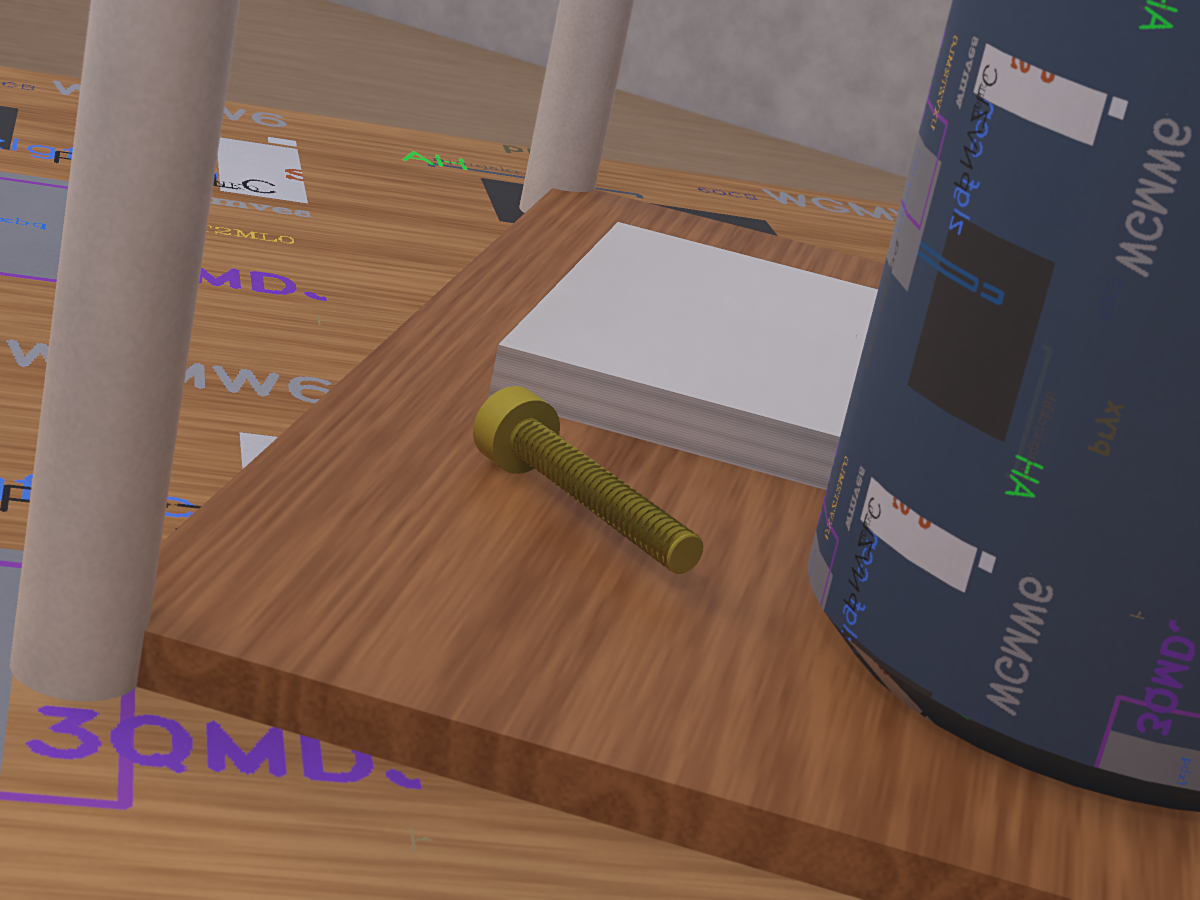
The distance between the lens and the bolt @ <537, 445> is 32.2 centimetres.
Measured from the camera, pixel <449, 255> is 44.5 centimetres away.
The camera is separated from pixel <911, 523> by 27.4 centimetres.
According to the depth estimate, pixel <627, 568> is 30.6 centimetres from the camera.
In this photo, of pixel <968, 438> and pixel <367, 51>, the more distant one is pixel <367, 51>.
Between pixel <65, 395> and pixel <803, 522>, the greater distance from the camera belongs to pixel <803, 522>.
